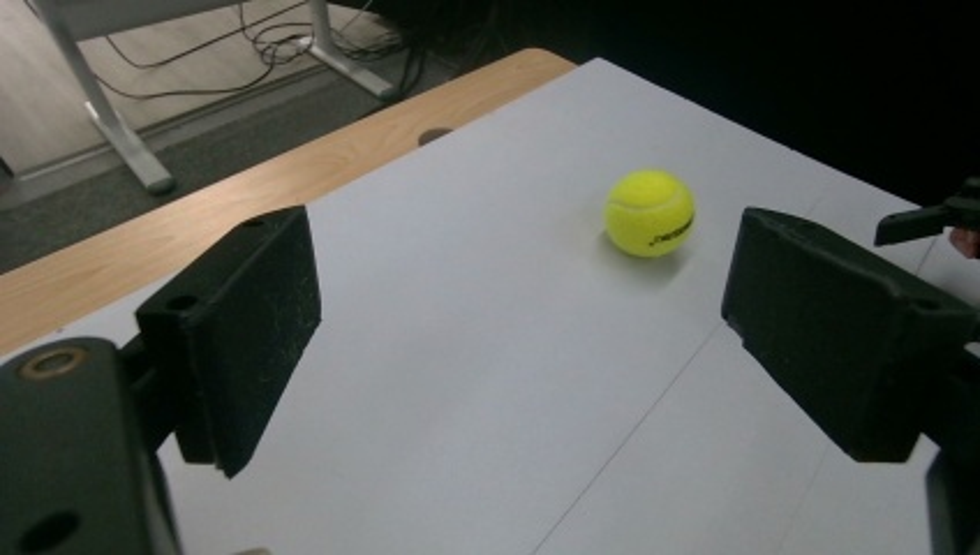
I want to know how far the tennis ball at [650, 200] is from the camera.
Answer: 356 millimetres.
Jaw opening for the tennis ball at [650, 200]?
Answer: 62 millimetres.
